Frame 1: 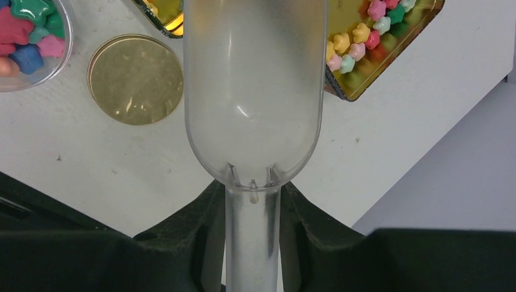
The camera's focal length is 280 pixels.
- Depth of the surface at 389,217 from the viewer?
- 22.4 inches.
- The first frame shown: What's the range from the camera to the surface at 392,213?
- 22.5 inches.
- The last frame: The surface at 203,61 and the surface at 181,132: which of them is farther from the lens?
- The surface at 181,132.
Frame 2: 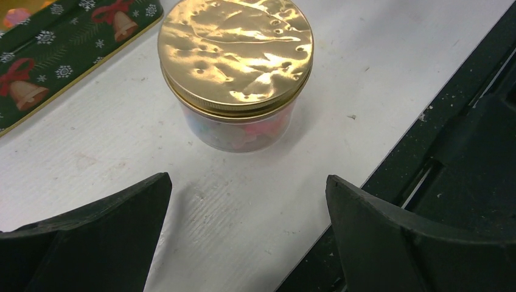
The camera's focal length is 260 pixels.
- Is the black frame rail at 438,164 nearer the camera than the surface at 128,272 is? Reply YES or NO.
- NO.
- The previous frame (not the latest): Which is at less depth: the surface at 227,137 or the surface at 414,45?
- The surface at 227,137.
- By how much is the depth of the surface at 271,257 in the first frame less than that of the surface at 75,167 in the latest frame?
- 1.9 inches.
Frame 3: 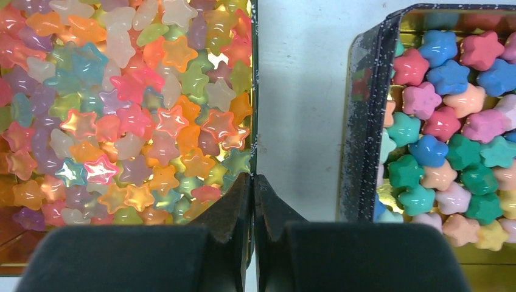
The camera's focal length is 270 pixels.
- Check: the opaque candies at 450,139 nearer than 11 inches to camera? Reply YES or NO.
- YES.
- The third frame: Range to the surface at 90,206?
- 7.0 inches.
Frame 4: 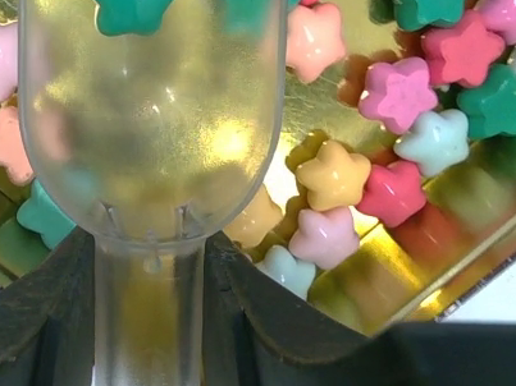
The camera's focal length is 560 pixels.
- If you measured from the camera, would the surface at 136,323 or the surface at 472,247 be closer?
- The surface at 136,323.
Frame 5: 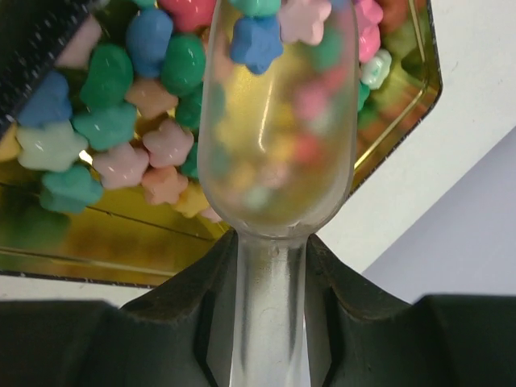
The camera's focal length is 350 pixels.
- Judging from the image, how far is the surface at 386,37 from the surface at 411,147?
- 7.3 inches.
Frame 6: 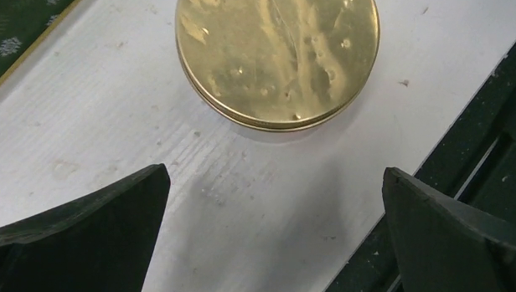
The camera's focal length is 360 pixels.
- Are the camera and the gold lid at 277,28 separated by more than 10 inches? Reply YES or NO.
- NO.
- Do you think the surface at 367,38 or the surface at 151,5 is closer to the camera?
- The surface at 367,38.
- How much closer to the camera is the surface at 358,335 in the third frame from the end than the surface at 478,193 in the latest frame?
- 4.7 inches.
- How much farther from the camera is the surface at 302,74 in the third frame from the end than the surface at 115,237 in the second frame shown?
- 3.2 inches.
